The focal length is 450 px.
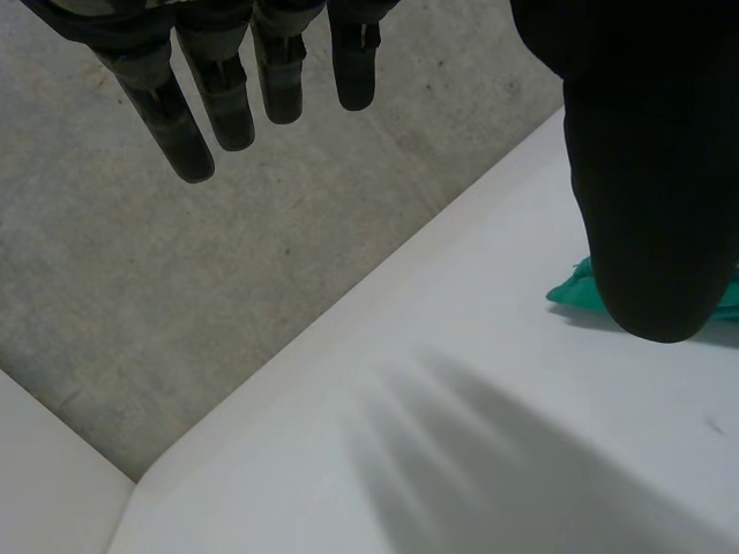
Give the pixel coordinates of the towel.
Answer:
(572, 290)

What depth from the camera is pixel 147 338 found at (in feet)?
1.948

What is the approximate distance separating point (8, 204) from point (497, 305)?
0.572m

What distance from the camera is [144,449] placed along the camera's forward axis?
60.9cm

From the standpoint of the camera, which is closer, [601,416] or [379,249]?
[601,416]

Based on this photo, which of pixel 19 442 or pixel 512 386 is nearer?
pixel 512 386

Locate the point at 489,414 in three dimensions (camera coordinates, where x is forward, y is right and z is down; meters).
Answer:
(0.269, 0.070, 0.080)

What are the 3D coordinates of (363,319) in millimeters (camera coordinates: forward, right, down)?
(524, -9, 44)

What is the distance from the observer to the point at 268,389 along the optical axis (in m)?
0.540

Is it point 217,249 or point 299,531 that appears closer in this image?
point 299,531

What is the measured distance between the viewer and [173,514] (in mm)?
427

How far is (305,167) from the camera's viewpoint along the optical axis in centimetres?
61.9

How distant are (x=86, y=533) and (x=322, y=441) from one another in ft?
1.005

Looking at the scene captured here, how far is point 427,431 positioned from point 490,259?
20.9 cm

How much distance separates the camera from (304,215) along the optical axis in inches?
24.66

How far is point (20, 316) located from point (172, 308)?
0.176m

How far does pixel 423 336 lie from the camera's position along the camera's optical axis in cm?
39.9

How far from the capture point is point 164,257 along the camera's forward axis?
0.587 metres
